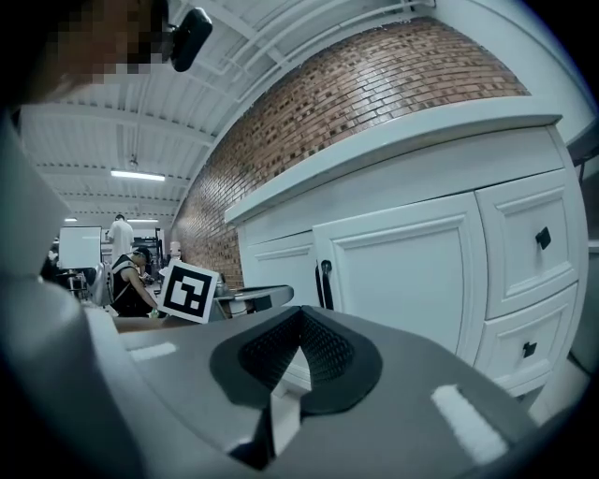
How far apart, point to point, are point column 177, row 193 and point column 395, row 339, in feet? Digits only. Answer: 16.8
Camera distance of point column 199, row 219, in feet? Digits only. Answer: 7.0
Say whether point column 395, row 339 is located less than 0.1 feet from the camera that shot this. Reply YES or NO. Answer: NO
Which is closer to where the photo was taken from, point column 177, row 193 or point column 225, row 265? Answer: point column 225, row 265
Using depth, how far is point column 239, row 331 from point column 199, row 174, in feet? Digits only. Answer: 10.5
